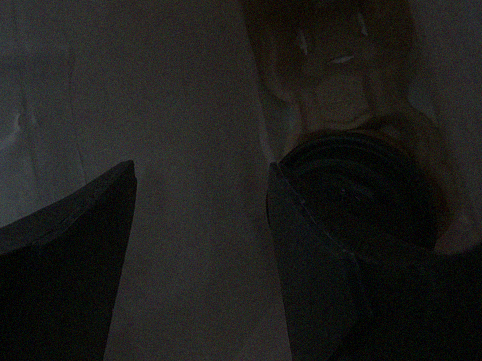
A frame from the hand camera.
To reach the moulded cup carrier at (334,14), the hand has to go right.
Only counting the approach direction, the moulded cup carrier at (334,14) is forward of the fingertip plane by 6.8 inches.
